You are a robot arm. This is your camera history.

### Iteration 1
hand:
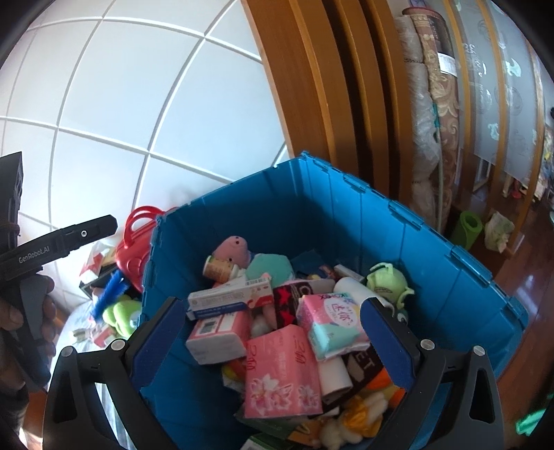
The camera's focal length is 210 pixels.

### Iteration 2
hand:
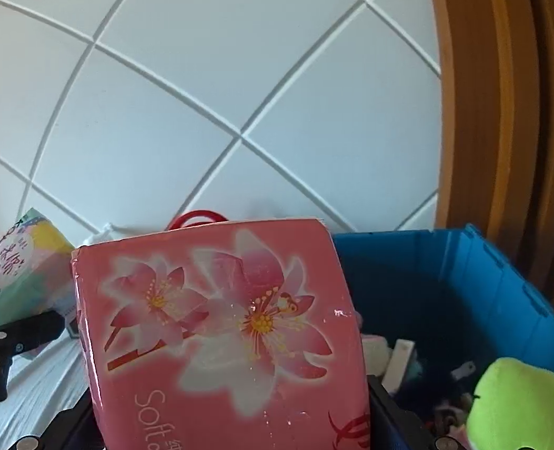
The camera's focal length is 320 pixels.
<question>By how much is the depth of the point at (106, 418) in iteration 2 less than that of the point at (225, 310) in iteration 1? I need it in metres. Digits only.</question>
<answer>0.26</answer>
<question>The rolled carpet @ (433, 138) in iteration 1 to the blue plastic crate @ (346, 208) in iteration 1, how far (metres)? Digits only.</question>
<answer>0.62</answer>
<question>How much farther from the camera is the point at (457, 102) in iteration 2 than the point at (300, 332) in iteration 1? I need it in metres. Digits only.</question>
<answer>0.29</answer>
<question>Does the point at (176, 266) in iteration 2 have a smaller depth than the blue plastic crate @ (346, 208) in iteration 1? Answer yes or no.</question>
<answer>yes</answer>
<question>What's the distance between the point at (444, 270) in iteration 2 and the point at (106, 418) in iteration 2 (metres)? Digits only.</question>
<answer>0.61</answer>
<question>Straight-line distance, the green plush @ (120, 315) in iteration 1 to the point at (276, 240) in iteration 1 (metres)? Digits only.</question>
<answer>0.57</answer>
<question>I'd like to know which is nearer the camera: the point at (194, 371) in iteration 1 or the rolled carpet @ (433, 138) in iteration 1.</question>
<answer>point at (194, 371) in iteration 1</answer>
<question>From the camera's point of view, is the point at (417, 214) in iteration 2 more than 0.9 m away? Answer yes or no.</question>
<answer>no</answer>
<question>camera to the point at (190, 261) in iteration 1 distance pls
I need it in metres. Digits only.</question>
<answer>0.50</answer>
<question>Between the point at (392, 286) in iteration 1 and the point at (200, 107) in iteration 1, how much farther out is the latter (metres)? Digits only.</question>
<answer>0.28</answer>
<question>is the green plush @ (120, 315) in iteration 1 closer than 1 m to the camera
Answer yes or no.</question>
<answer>yes</answer>
